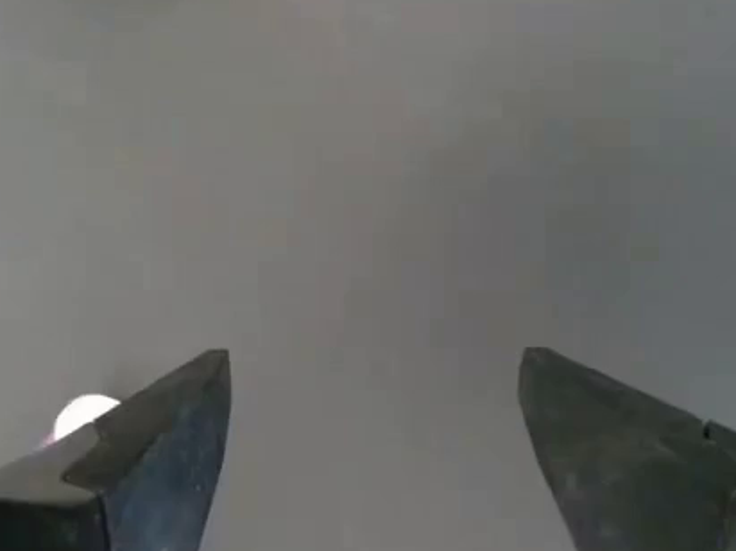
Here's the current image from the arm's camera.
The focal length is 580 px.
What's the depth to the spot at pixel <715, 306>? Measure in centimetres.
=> 15.4 centimetres
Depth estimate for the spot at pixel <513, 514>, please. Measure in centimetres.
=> 18.9 centimetres
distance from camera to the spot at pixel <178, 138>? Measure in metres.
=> 0.184 metres
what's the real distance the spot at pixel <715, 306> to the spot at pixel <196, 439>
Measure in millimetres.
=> 135 millimetres
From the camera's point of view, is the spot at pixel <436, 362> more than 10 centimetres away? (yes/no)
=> yes
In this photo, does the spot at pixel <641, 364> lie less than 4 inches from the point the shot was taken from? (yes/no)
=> no
